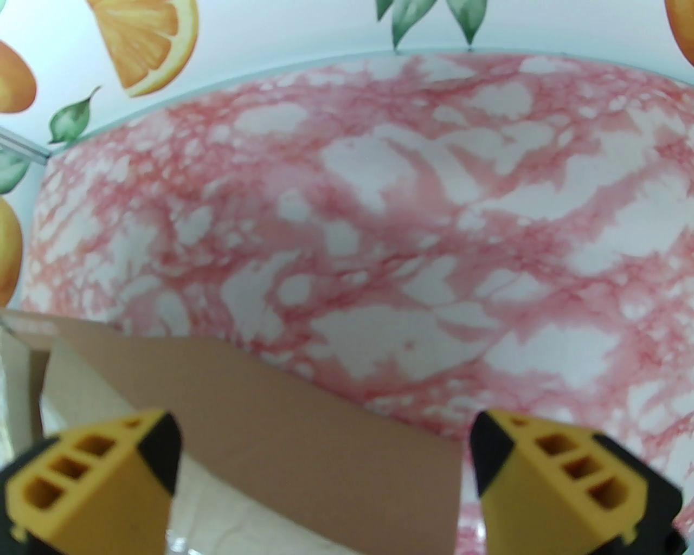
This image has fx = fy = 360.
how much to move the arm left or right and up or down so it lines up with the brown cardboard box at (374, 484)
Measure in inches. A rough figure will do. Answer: The gripper is lined up with the brown cardboard box once it moves 1 inch right and 3 inches down.
